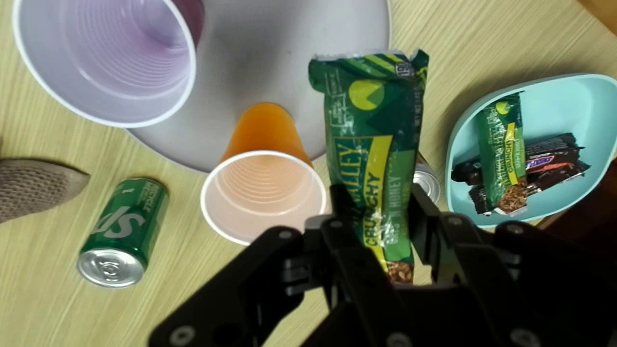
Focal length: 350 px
The camera sees the glossy green granola bar at (376, 121) at a depth of 13.6 cm.
Measured from the camera, the farther of the orange cup at (265, 137) and the surface at (319, 114) is the surface at (319, 114).
The camera's distance to the surface at (358, 106) comes out to 13.4 cm.
From where the picture was taken, the surface at (33, 317) is about 49.3 cm away.
The estimated depth of the surface at (531, 110) from the camera is 38.1 cm.
